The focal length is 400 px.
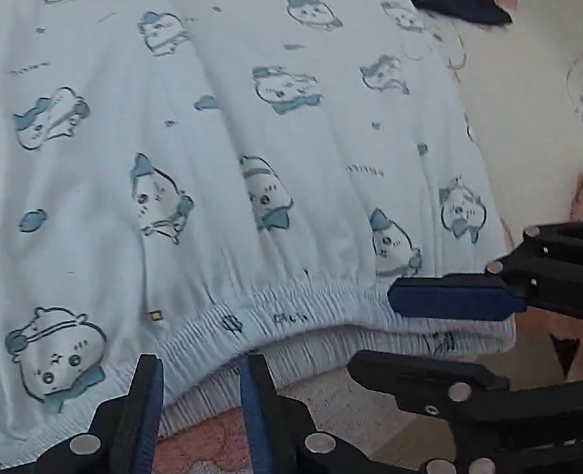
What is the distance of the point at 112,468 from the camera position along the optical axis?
0.201 ft

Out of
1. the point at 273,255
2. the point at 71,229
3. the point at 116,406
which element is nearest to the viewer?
the point at 116,406

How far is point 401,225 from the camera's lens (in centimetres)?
21.6

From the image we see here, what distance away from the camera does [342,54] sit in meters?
0.270

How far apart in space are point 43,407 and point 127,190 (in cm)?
10.0

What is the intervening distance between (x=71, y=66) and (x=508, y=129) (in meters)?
0.341

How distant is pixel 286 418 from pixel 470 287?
0.094 m

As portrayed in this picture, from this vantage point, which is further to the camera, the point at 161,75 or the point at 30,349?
the point at 161,75

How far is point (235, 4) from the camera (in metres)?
0.259

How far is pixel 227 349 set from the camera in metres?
0.148

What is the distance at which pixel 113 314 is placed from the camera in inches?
5.64

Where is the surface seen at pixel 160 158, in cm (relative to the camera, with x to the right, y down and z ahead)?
(-6.0, -3.7, 17.8)

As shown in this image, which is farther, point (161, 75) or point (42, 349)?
point (161, 75)

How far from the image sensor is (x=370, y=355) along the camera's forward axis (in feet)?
0.526

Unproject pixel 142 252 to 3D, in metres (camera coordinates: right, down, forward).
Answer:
(-0.061, 0.006, 0.156)

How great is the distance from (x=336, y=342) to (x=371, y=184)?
9.2 cm

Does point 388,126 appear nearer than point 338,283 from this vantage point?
No

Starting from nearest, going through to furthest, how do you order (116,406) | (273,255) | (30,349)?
(116,406), (30,349), (273,255)

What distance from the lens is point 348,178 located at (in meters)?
0.215

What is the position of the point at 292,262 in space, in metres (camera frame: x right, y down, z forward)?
(0.001, 0.011, 0.182)

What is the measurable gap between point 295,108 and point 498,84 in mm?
256

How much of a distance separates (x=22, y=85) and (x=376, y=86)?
22.7cm

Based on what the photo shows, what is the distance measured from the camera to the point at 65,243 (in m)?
0.147
